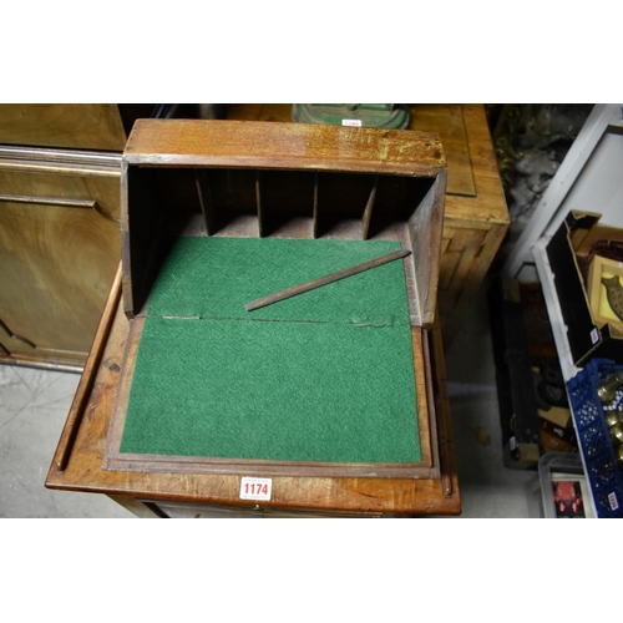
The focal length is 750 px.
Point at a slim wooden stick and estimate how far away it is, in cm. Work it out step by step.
Location: (324, 280)
Opposite edges: (244, 308), (409, 251)
Apparent size = sqrt((409 - 244)^2 + (308 - 251)^2) = 175 px
True size ≈ 20.4 cm
Distance = focal length * true size / apparent size = 750 * 20.4 / 175 = 87.4 cm
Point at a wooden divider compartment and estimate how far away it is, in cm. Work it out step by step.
Location: (280, 207)
Opposite edges: (123, 209), (440, 242)
Apparent size = sqrt((440 - 123)^2 + (242 - 209)^2) = 319 px
True size ≈ 37.1 cm
Distance = focal length * true size / apparent size = 750 * 37.1 / 319 = 87.2 cm
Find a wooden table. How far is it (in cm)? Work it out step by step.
Location: (226, 486)
Opposite edges: (65, 434), (457, 490)
Apparent size = sqrt((457 - 65)^2 + (490 - 434)^2) = 396 px
True size ≈ 43.5 cm
Distance = focal length * true size / apparent size = 750 * 43.5 / 396 = 82.4 cm
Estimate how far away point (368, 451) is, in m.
0.801
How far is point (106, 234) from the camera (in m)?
1.053
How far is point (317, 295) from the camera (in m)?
0.887
